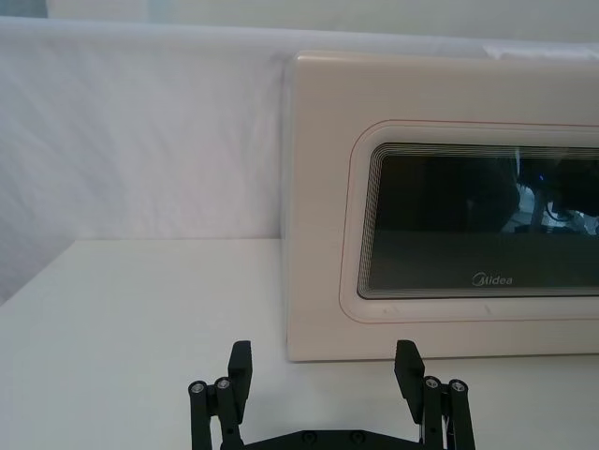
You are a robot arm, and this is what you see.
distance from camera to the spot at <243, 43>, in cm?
47.1

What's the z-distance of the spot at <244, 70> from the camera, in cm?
48.4

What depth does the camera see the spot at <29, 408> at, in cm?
29.5

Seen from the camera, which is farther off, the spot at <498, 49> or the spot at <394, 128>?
spot at <498, 49>

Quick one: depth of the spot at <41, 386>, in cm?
31.3

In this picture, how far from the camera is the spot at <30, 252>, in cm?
55.1

